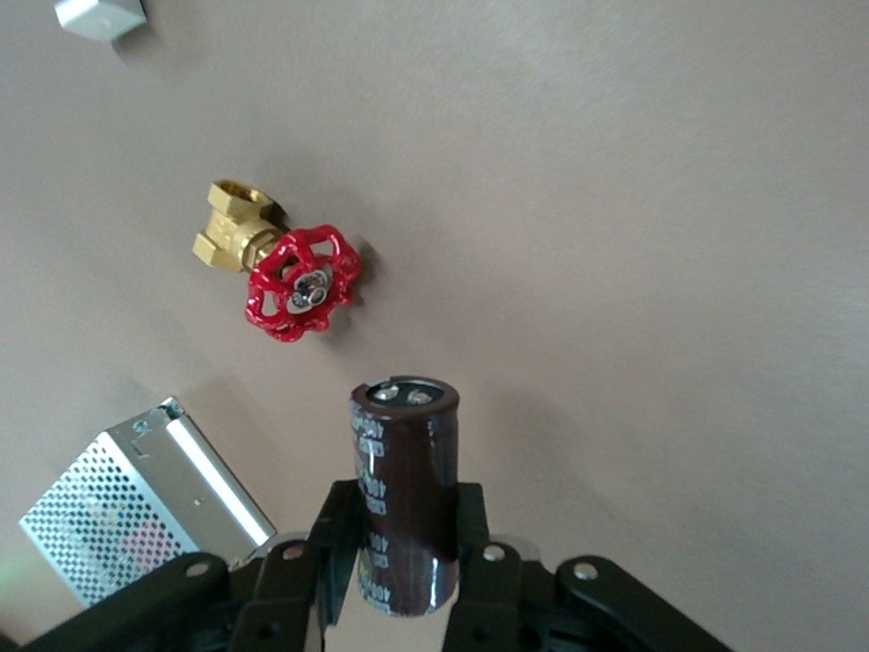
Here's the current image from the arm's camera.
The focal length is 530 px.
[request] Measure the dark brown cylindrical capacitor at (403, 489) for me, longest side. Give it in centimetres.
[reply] It comes to about 7 centimetres.
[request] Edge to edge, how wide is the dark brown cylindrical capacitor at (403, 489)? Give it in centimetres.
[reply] I'd estimate 3 centimetres.
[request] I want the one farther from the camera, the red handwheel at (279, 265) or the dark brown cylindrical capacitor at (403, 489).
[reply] The red handwheel is further away.
